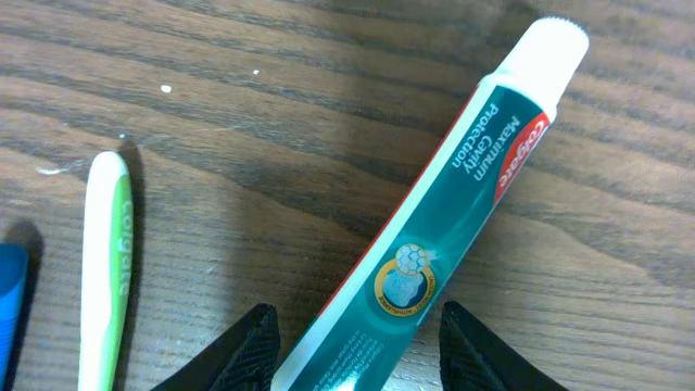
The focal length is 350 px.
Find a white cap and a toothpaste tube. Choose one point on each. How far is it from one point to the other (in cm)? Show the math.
White cap: pixel (546, 54), depth ≈ 9.2 cm
Toothpaste tube: pixel (343, 357), depth ≈ 7.8 cm
Offset in the image plane ≈ 9.0 cm
Depth offset = 9.2 - 7.8 = 1.4 cm
Straight-line distance = sqrt(offset in the image plane^2 + depth offset^2) = sqrt(9.0^2 + 1.4^2) = 9.1 cm
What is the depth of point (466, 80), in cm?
10.8
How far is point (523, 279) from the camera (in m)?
0.107
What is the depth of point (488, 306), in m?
0.107
